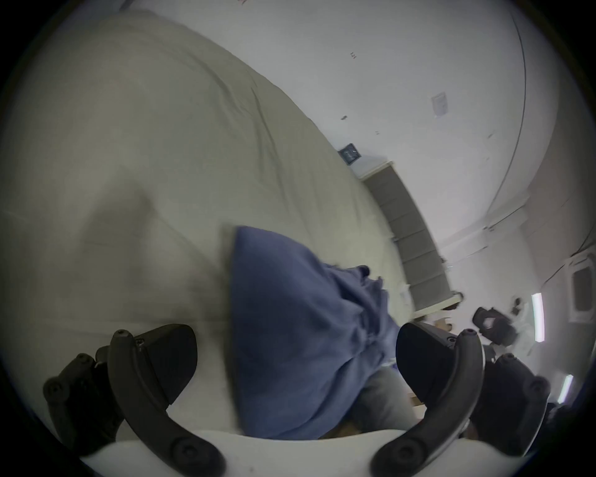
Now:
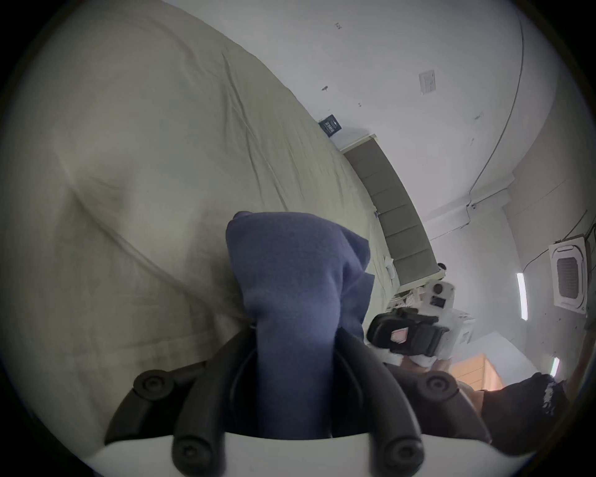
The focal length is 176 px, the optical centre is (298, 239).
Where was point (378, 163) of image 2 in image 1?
[395, 189]
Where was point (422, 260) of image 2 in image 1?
[436, 286]
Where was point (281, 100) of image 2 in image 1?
[303, 131]
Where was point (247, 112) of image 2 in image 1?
[276, 145]
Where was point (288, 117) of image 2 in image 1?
[310, 148]
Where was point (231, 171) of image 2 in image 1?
[265, 198]
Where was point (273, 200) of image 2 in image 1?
[296, 225]
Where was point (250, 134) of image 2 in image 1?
[279, 165]
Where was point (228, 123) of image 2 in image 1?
[261, 156]
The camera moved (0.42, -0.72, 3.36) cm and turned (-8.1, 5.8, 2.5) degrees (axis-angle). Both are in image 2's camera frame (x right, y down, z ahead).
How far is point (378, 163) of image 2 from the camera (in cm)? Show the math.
In image 1: (395, 189)
Lens distortion: too large to triangulate
Depth ≈ 116.2 cm
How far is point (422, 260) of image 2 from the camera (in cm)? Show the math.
In image 1: (436, 286)
Lens distortion: too large to triangulate
Depth ≈ 92.9 cm
